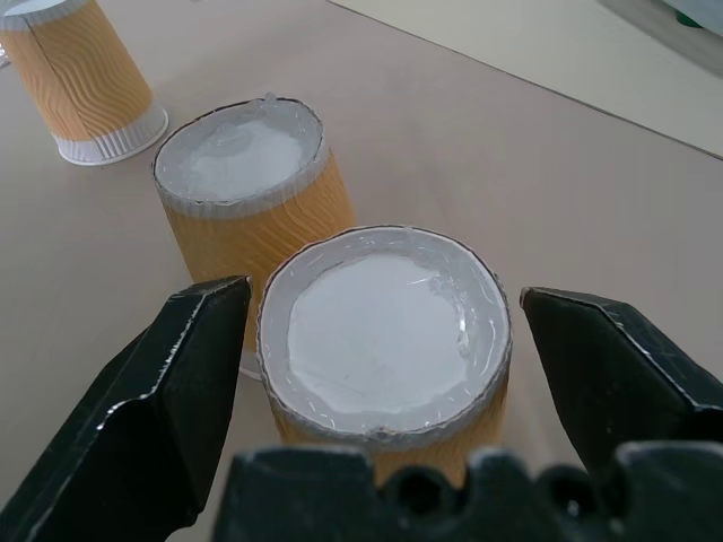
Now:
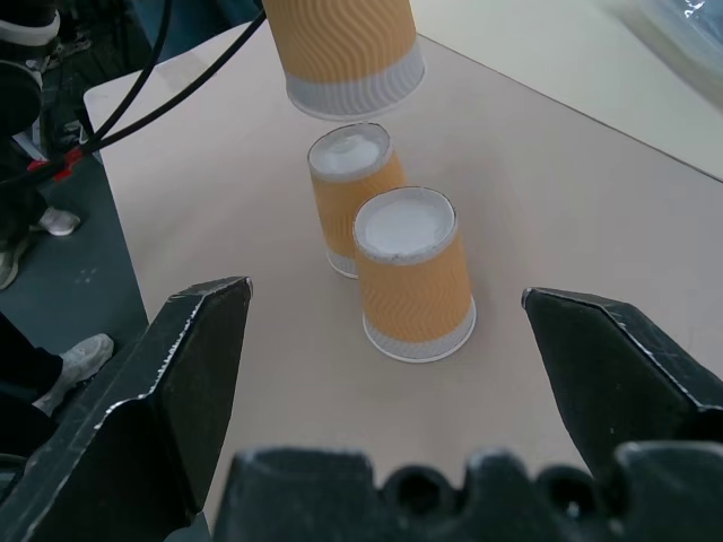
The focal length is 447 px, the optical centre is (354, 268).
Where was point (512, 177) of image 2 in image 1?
[503, 193]
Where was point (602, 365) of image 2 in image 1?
on the gripper
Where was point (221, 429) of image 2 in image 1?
on the gripper
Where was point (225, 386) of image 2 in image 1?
on the gripper
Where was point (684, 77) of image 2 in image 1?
[684, 57]
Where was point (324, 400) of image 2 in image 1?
out of view
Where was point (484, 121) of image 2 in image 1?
[443, 114]
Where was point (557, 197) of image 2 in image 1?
[577, 220]
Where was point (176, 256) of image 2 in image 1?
out of view
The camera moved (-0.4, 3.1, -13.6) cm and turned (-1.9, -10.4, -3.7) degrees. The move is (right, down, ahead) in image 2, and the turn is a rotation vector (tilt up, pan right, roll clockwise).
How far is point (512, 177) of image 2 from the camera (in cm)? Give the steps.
Same point in image 1: (503, 193)
Lens distortion: small
With the camera's turn undone = (503, 193) rotated by (1.9, 10.4, 3.7) degrees = (607, 184)
Disparity in x = 607 − 512 = 95 px
Pixels from centre = 607 − 354 = 253 px
Depth = (focal length × move right − pixels from centre × move ahead) ÷ disparity = (447 × (-0.4) − 253 × (-13.6)) ÷ 95 = (-178.8 − (-3440.8)) ÷ 95 = 3262 ÷ 95 = 34.3 cm
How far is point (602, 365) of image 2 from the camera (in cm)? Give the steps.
Same point in image 1: it moves with the camera, so can't triangulate
Estimated depth ≈ 7.4 cm
